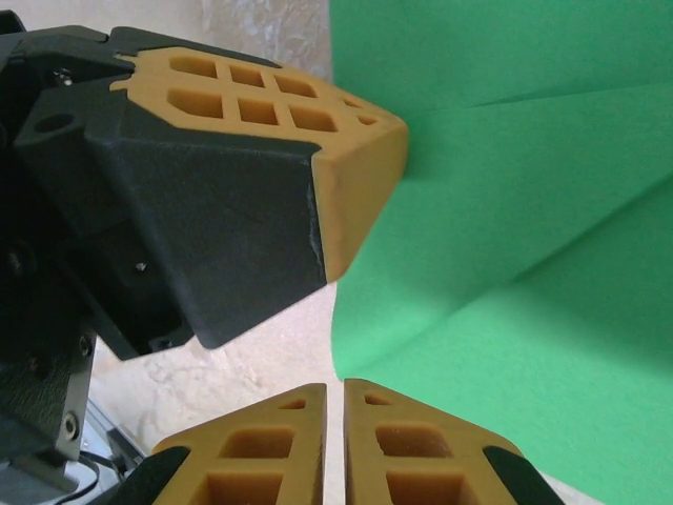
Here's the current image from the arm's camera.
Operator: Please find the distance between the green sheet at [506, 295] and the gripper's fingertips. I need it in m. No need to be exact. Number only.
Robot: 0.05
